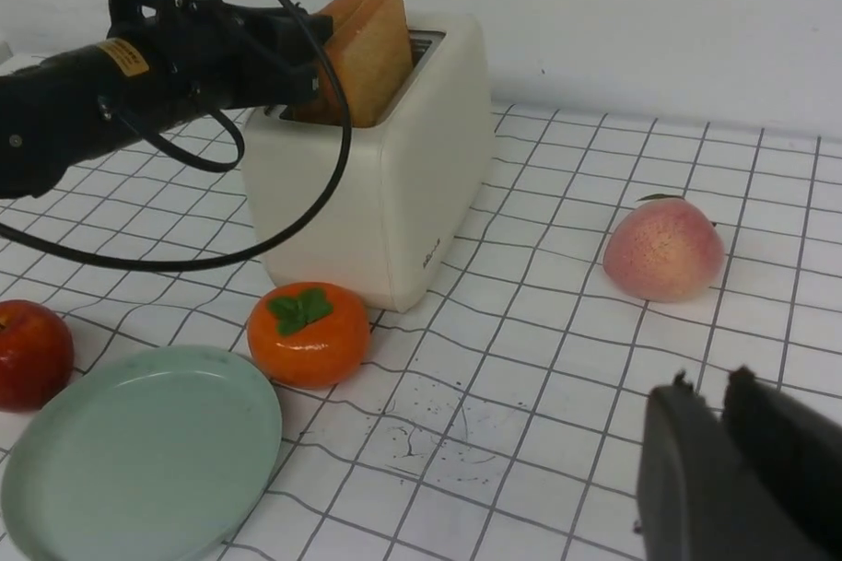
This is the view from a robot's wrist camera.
In the camera image, the red apple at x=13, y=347 is absent from which side of the toast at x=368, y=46: right or left? -> right
Scanning the image left to right, which of the orange persimmon or the red apple would the arm reach last? -> the orange persimmon
Is less or more of the pale green plate at x=144, y=456 found on the photo's left half than on its right half? -> more
